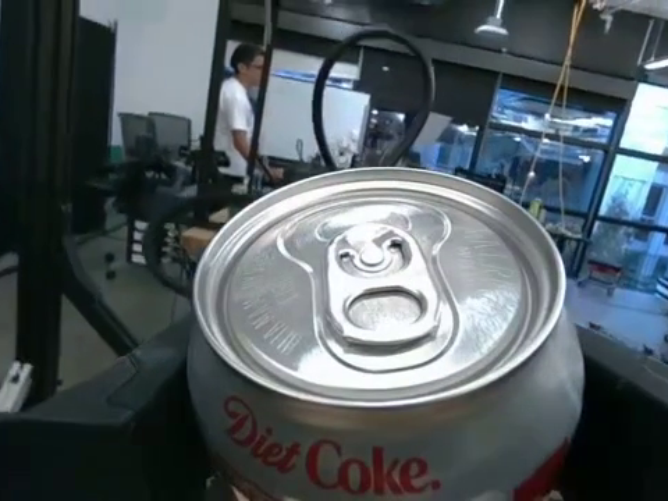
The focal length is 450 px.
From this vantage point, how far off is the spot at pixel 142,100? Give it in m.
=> 3.282 m.
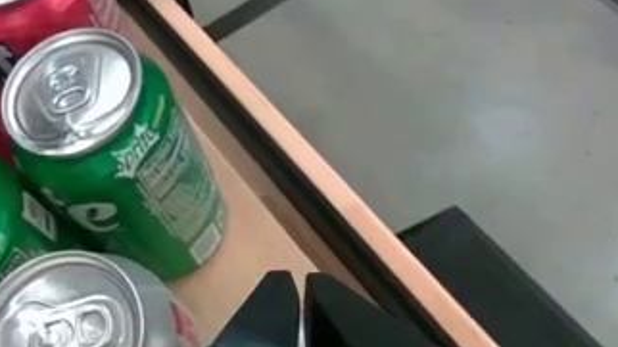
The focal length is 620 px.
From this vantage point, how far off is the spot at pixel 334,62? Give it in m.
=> 1.636 m.
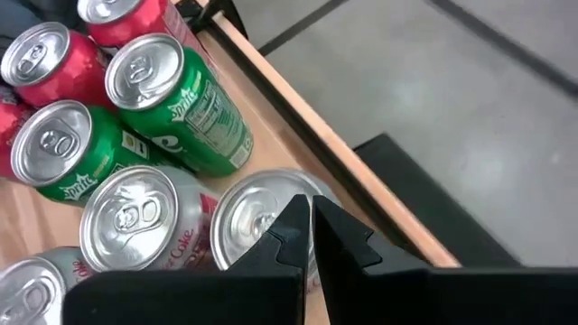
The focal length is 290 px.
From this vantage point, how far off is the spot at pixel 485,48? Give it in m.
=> 1.371 m.
